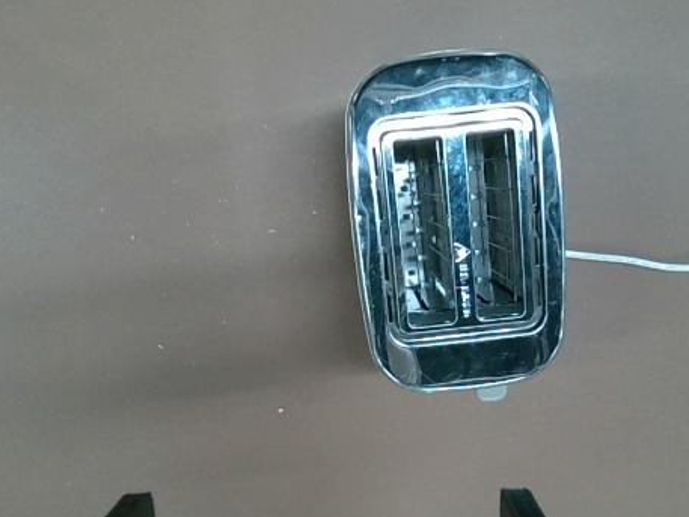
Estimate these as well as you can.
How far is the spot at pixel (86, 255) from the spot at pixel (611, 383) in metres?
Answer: about 0.577 m
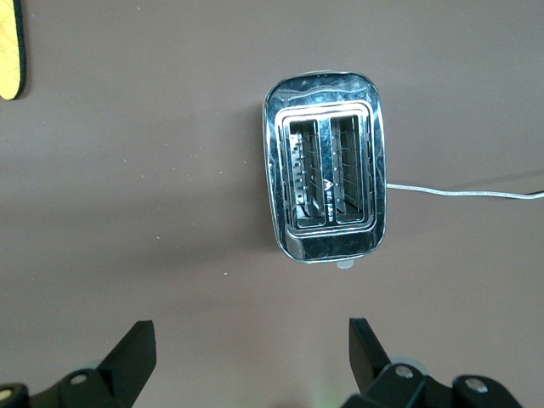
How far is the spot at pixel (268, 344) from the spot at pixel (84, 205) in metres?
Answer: about 0.447 m
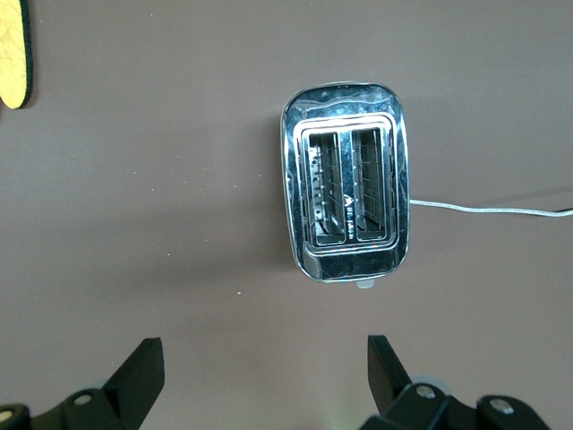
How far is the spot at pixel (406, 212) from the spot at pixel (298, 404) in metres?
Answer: about 0.464 m
